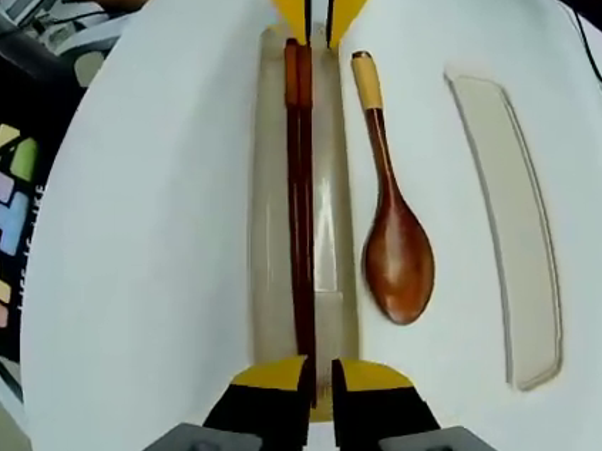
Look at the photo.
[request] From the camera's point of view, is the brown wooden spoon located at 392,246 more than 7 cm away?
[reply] Yes.
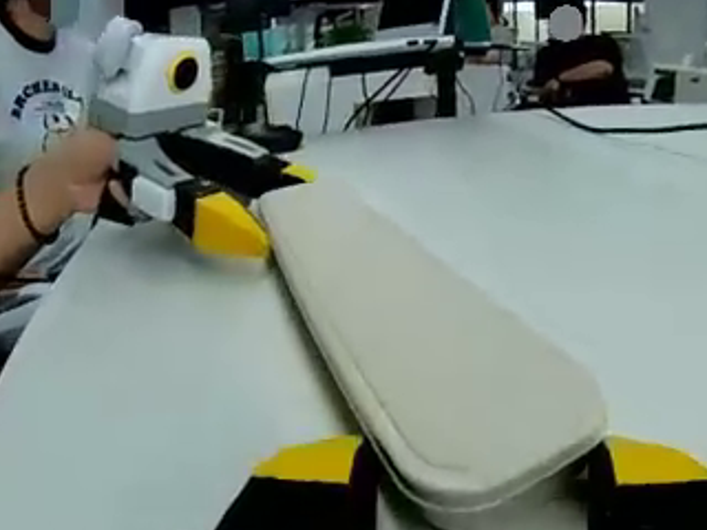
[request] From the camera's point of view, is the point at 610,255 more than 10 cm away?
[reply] Yes.
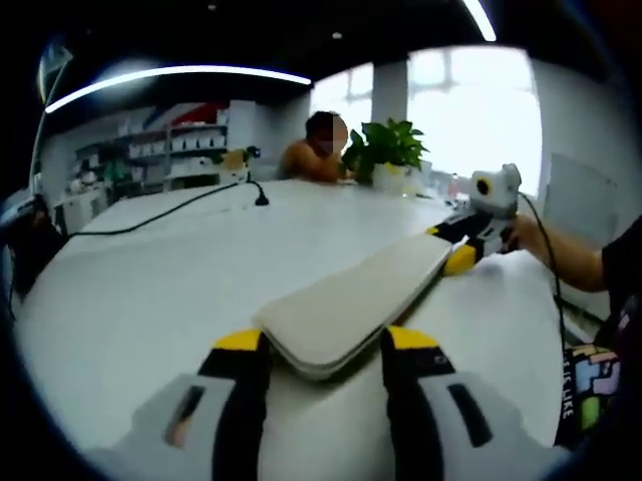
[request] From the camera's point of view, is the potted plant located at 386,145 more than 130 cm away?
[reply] No.
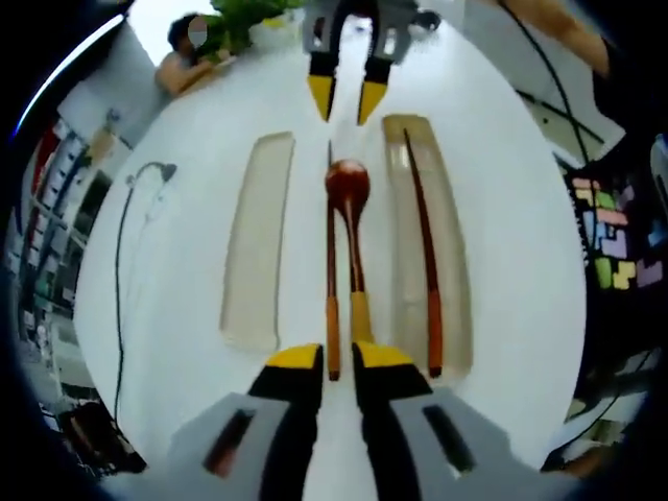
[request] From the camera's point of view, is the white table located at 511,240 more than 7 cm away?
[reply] Yes.
